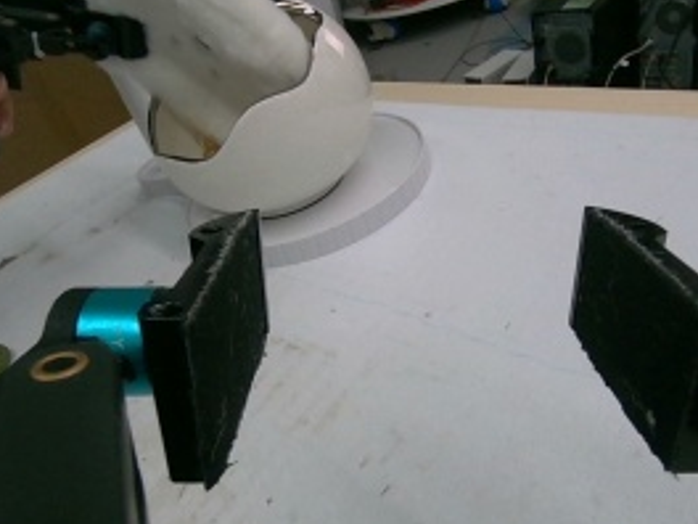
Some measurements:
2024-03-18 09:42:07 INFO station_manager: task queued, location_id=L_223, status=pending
In this picture, how far from the camera is the bowl at column 278, row 112? (Unit: cm) -> 29.0
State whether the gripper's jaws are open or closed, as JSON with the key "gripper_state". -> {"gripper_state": "open"}
Less than 40cm between the lens and the surface at column 421, row 297? True or false? -> True.
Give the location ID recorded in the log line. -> The location ID in the log line is L_223.
Along the camera's viewing axis, how much farther is the surface at column 421, row 125 than the surface at column 352, row 472? (Unit: cm) -> 21.7
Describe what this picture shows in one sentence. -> Two black gripper jaws reach over a scuffed white tabletop, with a rounded white object with a jagged opening on a round base beyond them and computer equipment in the background.
Quick one: depth of the surface at column 313, row 72? (Unit: cm) -> 29.3
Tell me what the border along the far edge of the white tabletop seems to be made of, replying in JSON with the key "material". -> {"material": "wood"}
